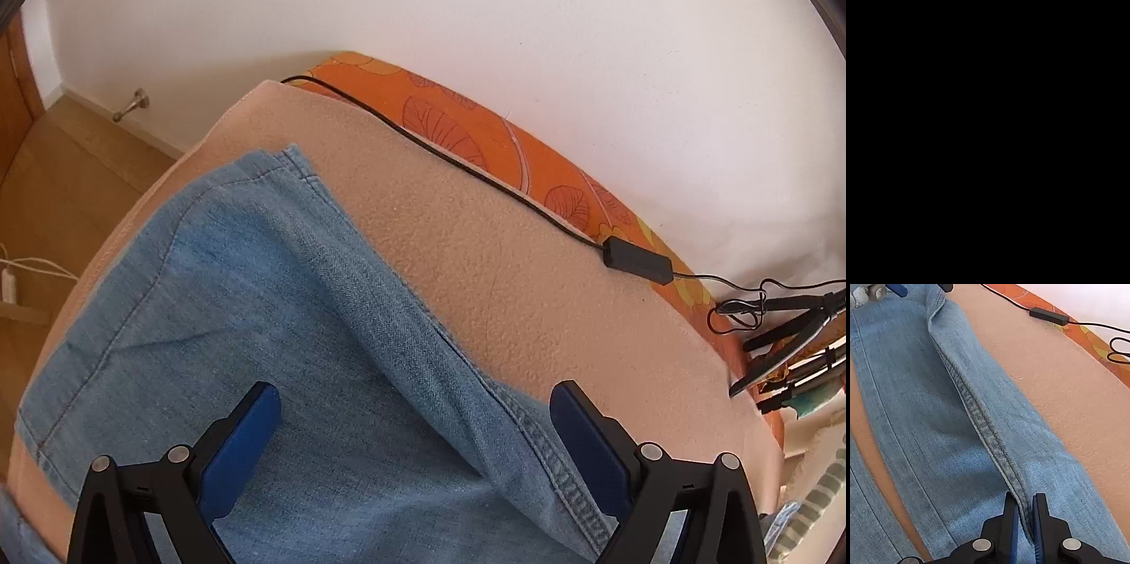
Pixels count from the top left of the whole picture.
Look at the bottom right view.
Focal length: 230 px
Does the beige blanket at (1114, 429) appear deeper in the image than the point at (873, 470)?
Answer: Yes
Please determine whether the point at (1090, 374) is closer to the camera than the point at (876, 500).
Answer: No
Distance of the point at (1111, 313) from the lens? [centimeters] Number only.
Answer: 32
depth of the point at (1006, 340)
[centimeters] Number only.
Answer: 31
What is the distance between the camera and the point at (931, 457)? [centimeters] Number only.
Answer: 17
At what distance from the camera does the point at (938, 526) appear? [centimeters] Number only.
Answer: 14
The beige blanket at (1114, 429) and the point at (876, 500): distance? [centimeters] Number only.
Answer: 25
